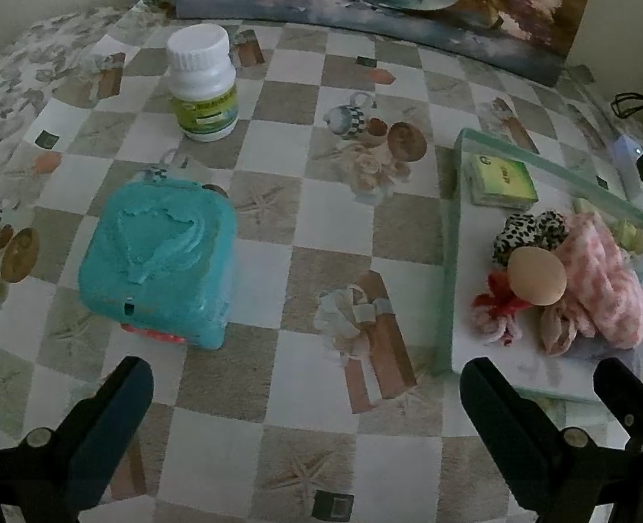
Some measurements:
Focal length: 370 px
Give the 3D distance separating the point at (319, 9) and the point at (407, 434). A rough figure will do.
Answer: Roughly 0.51 m in a straight line.
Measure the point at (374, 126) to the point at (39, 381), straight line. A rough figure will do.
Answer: About 0.38 m, straight-line.
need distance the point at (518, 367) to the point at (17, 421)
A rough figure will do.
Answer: Close to 0.40 m.
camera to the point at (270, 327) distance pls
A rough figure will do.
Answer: Maybe 0.25 m.
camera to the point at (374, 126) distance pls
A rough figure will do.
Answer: It's 0.35 m away.
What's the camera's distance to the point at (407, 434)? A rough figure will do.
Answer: Somewhere near 0.23 m.
